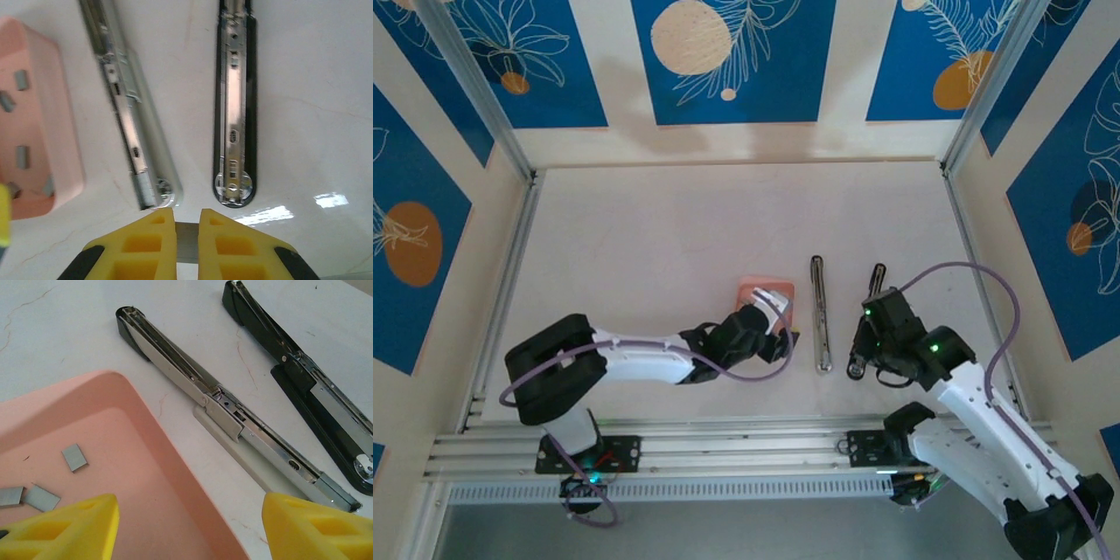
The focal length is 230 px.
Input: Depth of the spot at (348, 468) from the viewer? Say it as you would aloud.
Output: Twenty centimetres.
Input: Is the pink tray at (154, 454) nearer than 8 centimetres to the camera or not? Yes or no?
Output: No.
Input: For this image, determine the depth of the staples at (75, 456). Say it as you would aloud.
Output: Seventeen centimetres.
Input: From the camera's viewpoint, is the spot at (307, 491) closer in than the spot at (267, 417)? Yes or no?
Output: Yes.
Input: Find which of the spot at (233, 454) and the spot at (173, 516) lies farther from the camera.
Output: The spot at (233, 454).
